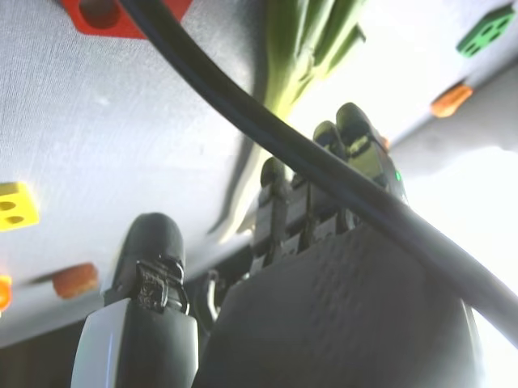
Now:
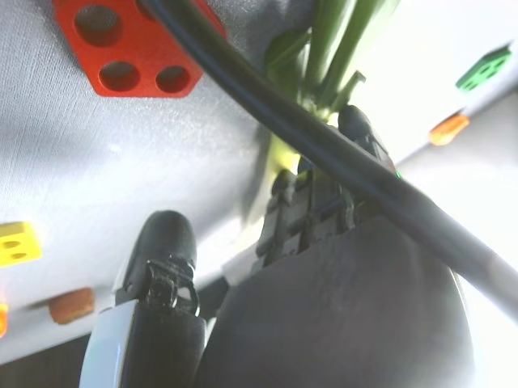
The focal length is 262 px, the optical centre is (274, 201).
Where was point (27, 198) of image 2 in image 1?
[18, 155]
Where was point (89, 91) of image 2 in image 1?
[71, 31]
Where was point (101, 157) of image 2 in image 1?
[90, 110]
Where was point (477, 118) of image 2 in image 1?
[480, 89]
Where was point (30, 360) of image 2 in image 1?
[39, 340]
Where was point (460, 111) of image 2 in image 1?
[463, 81]
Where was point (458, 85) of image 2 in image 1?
[459, 48]
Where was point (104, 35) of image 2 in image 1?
out of view
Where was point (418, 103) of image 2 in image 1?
[418, 68]
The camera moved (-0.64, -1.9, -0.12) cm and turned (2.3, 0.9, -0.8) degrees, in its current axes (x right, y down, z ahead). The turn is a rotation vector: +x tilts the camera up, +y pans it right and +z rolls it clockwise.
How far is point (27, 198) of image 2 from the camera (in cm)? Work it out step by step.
Match in image 1: (18, 155)
Lens distortion: small
Corrected for the turn = (18, 155) rotated by (-2.3, -0.9, 0.8) degrees = (12, 162)
Shift in y = 162 − 198 = -36 px
Pixels from centre = 162 − 201 = -39 px
Depth = (focal length × move down − pixels from centre × move ahead) / shift = (262 × (-1.9) − (-39) × (-0.12)) / (-36) = (-497.8 − 4.68) / (-36) = -502.48 / (-36) = 14.0 cm
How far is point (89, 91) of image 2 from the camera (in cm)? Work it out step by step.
Match in image 1: (71, 31)
Lens distortion: small
Corrected for the turn = (71, 31) rotated by (-2.3, -0.9, 0.8) degrees = (72, 41)
Shift in y = 41 − 91 = -50 px
Pixels from centre = 41 − 201 = -160 px
Depth = (focal length × move down − pixels from centre × move ahead) / shift = (262 × (-1.9) − (-160) × (-0.12)) / (-50) = (-497.8 − 19.2) / (-50) = -517 / (-50) = 10.3 cm
